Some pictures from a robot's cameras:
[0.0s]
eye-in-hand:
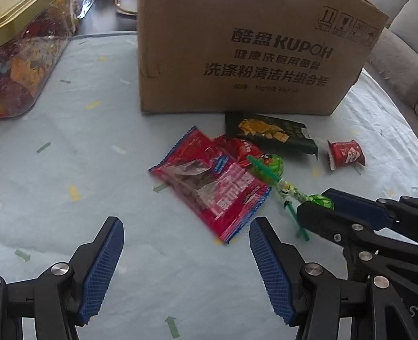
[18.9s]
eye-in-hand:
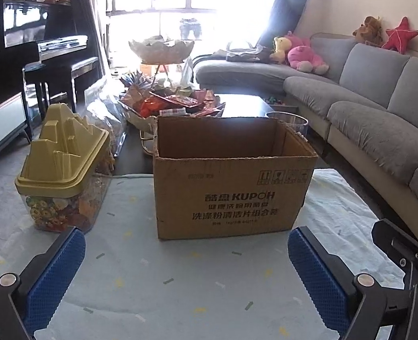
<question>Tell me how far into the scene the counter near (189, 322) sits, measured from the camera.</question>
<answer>26.0cm.</answer>
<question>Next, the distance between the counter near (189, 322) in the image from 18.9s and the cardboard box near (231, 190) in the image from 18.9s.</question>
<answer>18.1cm.</answer>
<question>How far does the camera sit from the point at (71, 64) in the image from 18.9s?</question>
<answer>169.7cm.</answer>
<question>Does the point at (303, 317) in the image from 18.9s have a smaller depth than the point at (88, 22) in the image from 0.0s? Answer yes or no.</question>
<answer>Yes.</answer>
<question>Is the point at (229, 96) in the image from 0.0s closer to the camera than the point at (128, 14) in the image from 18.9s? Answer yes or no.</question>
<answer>Yes.</answer>
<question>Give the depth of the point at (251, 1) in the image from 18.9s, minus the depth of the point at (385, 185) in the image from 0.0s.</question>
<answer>266.8cm.</answer>
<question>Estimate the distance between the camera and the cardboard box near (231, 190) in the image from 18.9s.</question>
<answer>33.2cm.</answer>
